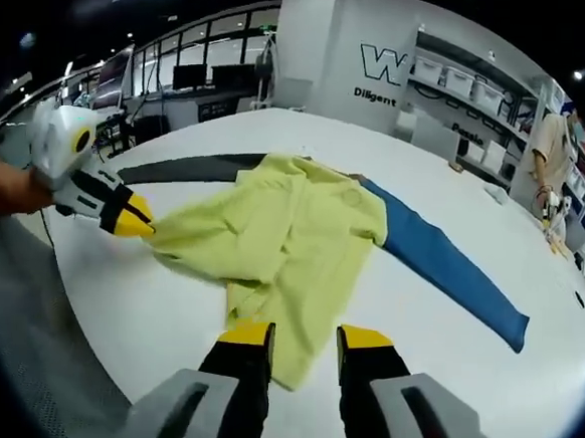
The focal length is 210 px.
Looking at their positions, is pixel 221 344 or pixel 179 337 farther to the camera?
pixel 179 337

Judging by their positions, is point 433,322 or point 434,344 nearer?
point 434,344

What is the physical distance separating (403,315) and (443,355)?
0.295 feet

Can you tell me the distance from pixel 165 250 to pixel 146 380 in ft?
0.589

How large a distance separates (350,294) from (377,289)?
0.054 meters

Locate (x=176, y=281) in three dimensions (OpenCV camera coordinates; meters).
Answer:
(-0.152, 0.081, 0.239)

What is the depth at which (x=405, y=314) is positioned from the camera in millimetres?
251

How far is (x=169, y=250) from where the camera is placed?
0.846ft

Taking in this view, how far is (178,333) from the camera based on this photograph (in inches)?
7.05

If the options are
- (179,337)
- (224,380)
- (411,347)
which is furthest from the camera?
(411,347)

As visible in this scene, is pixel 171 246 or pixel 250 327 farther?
pixel 171 246

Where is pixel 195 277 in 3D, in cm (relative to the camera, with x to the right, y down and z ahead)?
(-12.9, 7.7, 25.3)

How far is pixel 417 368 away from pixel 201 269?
30.1 centimetres

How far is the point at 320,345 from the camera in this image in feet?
0.645

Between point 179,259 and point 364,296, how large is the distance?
264mm

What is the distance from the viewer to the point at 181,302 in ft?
0.703

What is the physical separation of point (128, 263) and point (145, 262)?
0.030 m

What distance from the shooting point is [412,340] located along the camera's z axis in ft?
0.696

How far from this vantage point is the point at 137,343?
0.150 metres

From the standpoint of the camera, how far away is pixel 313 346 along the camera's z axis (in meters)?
0.190

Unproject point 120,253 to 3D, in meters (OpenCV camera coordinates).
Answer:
(-0.274, 0.051, 0.252)

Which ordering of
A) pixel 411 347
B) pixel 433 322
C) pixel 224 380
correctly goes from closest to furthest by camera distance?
pixel 224 380 → pixel 411 347 → pixel 433 322

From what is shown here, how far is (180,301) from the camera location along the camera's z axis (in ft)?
0.705
